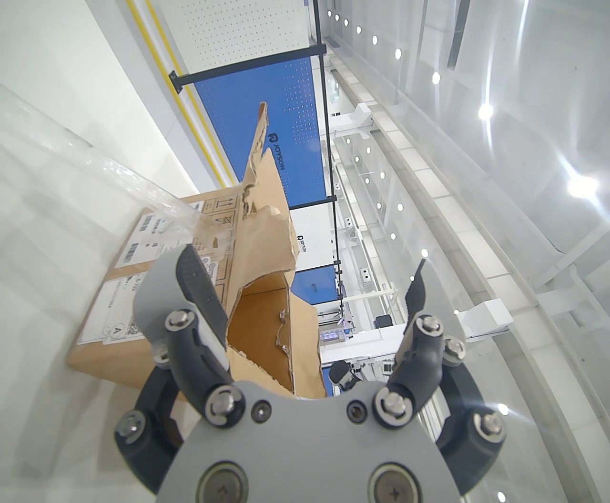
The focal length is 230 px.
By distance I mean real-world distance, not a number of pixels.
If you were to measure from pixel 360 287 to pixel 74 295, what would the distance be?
278.65 inches

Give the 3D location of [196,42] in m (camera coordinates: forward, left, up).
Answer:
(1.520, 0.819, 1.490)

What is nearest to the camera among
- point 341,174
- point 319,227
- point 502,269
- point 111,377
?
point 111,377

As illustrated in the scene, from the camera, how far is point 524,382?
13.164 ft

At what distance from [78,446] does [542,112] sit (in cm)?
589.1

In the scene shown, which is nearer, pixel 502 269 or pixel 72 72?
pixel 72 72

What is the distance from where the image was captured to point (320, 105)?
86.85 inches

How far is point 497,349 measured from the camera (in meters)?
4.667

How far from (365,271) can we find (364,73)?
7.483m

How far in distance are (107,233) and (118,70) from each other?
0.891 feet

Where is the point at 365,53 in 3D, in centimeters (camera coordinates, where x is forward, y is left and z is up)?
(822.1, -205.9, 747.8)

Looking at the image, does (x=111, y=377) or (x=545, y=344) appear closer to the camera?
(x=111, y=377)

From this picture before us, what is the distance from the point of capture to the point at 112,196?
0.294 metres

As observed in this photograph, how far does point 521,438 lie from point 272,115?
669.7 centimetres

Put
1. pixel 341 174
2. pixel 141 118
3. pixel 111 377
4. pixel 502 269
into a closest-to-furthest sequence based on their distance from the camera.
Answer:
1. pixel 111 377
2. pixel 141 118
3. pixel 502 269
4. pixel 341 174

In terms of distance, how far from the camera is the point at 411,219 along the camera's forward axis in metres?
6.599

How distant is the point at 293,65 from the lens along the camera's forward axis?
1.723 meters

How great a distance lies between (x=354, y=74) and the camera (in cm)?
874.5

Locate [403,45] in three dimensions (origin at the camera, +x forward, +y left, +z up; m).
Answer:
(6.440, -2.779, 6.193)

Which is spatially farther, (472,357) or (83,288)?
(472,357)

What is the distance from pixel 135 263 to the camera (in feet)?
0.870

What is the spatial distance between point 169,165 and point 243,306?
13.57 inches

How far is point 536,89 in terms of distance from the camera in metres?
3.431
